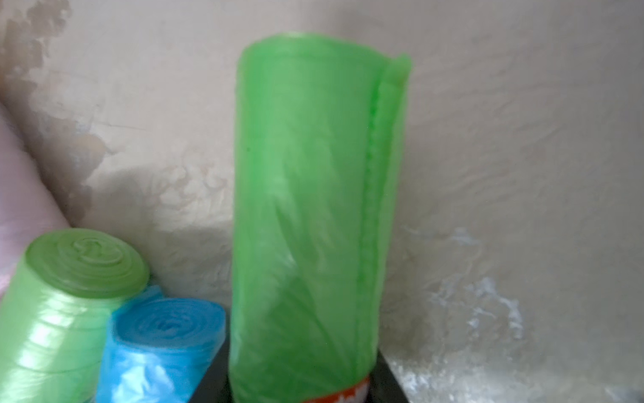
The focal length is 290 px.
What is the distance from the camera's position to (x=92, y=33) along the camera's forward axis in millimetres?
149

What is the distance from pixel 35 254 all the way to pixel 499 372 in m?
0.189

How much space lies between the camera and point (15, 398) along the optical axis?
108 millimetres

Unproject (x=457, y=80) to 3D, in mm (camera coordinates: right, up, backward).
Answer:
(54, 45, -118)

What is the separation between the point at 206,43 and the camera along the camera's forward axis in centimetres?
13.5

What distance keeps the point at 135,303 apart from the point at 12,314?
0.043m

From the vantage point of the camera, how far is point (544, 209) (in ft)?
0.372

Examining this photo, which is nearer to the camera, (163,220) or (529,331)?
(529,331)

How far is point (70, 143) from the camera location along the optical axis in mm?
153

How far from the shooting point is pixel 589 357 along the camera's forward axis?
113mm

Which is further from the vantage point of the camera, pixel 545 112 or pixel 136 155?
pixel 136 155

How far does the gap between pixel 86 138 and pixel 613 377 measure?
0.255 meters

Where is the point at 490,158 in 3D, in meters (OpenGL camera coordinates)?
(0.065, 0.016, -0.117)

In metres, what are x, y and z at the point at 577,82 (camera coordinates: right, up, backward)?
(0.092, 0.040, -0.110)

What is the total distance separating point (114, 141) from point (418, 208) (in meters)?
0.159

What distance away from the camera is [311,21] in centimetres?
12.6

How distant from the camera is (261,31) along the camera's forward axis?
0.426ft

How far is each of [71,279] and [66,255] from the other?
1.3 cm

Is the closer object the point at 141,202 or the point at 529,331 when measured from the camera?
the point at 529,331

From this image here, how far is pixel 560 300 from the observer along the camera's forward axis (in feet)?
0.373

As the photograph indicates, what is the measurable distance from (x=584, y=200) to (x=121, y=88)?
0.703 feet
